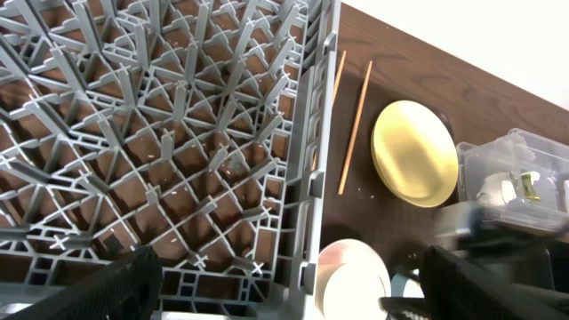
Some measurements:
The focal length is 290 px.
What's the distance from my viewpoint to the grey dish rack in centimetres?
35.2 centimeters

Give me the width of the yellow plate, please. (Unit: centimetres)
18.2 centimeters

